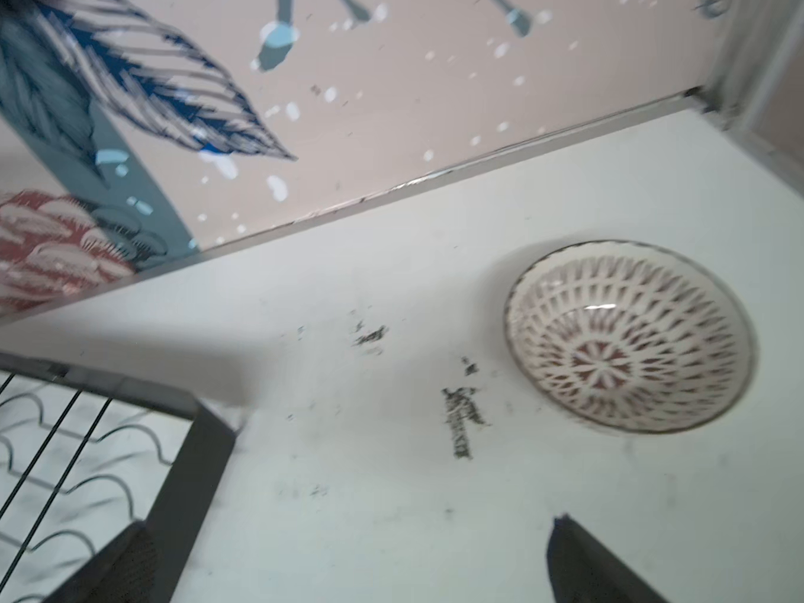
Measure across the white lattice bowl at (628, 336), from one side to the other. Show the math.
Physical size ≈ 10.4 cm
Edges: (606, 426), (654, 245)
Size in pixels = √((654 − 606)² + (426 − 245)²) = 187 px
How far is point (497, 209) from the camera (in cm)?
36.2
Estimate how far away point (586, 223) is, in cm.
33.0
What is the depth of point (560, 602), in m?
0.087
